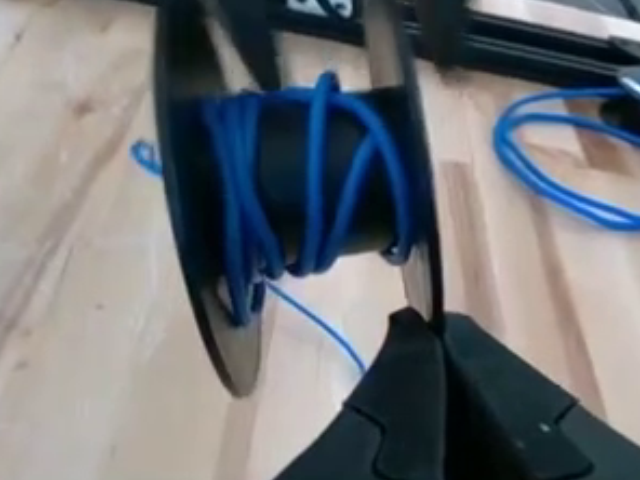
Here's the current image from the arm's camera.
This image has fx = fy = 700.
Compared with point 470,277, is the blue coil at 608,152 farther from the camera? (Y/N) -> Y
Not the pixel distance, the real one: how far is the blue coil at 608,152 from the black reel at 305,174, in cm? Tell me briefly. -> Roughly 44.2 cm in a straight line.
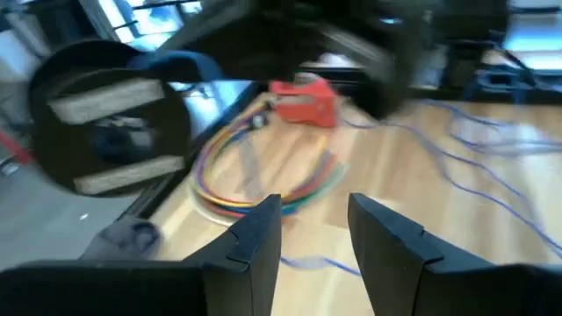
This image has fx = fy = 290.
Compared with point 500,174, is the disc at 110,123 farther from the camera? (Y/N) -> N
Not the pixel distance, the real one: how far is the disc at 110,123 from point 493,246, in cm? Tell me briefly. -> Roughly 34.1 cm in a straight line.
